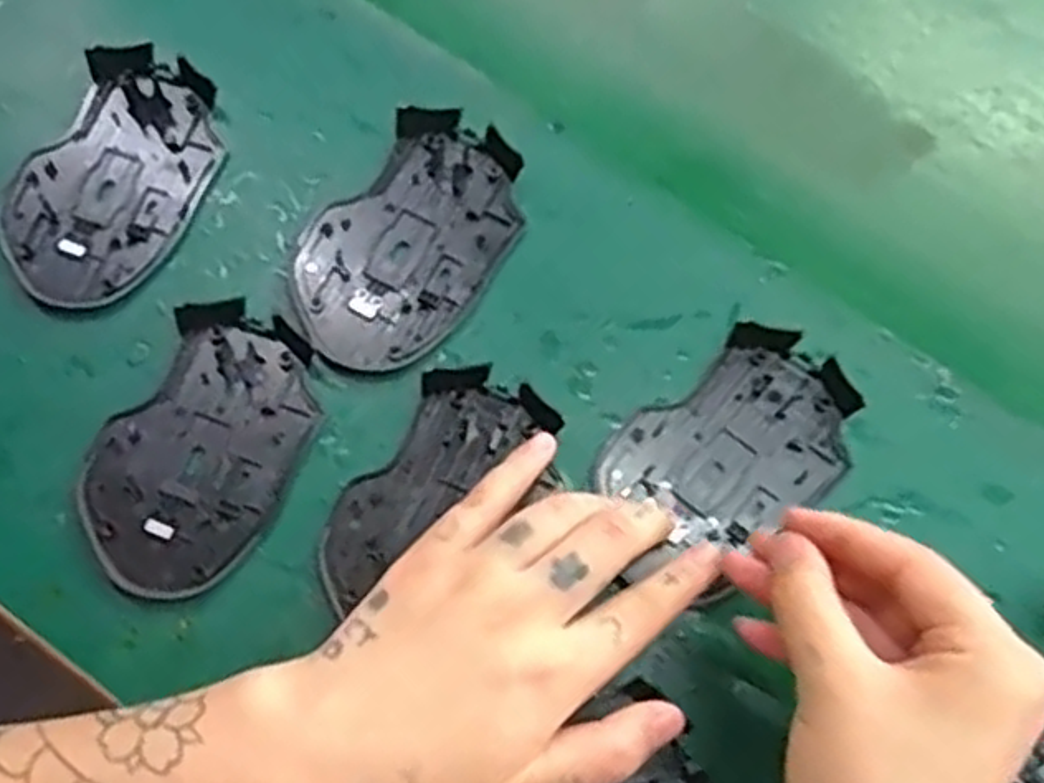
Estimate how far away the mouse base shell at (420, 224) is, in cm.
41.1
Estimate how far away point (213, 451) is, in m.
0.385
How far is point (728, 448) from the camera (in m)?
0.383
